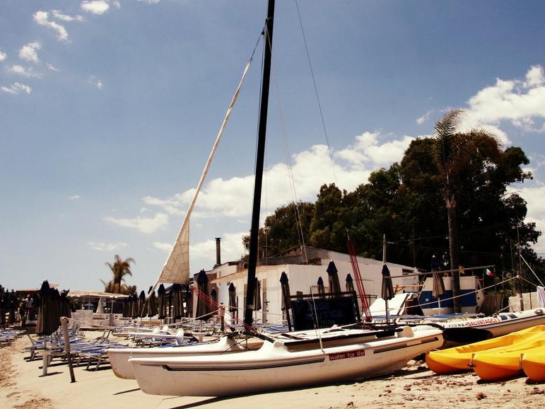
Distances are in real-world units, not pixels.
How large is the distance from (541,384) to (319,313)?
20.5 feet

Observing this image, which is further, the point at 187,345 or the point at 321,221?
the point at 321,221

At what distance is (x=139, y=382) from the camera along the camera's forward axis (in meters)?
9.50

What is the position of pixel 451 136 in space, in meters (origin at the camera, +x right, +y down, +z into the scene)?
(8.03, -3.05, 21.55)

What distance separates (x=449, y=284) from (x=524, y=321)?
27.2ft

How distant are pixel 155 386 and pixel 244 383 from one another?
164 centimetres

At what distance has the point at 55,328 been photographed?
54.8 feet

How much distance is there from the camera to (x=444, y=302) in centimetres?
2003

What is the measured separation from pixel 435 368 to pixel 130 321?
78.2 feet

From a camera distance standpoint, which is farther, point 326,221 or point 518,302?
point 326,221

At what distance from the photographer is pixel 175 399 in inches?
412

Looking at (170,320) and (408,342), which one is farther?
(170,320)

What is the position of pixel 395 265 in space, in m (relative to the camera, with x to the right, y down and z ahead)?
(8.47, 4.16, 33.44)

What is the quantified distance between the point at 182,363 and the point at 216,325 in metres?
11.7

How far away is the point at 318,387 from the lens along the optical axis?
9845 millimetres

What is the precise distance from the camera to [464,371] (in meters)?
9.42

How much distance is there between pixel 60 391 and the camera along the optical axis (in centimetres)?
1304

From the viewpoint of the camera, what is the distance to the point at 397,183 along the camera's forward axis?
41616mm

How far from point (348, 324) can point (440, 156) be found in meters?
11.9

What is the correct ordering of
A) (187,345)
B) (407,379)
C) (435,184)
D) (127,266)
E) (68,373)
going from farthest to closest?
(127,266)
(435,184)
(68,373)
(187,345)
(407,379)

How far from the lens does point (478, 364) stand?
8159 millimetres

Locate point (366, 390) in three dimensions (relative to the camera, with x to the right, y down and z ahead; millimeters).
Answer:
(1734, 3425, 9024)

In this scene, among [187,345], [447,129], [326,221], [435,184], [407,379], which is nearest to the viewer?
[407,379]
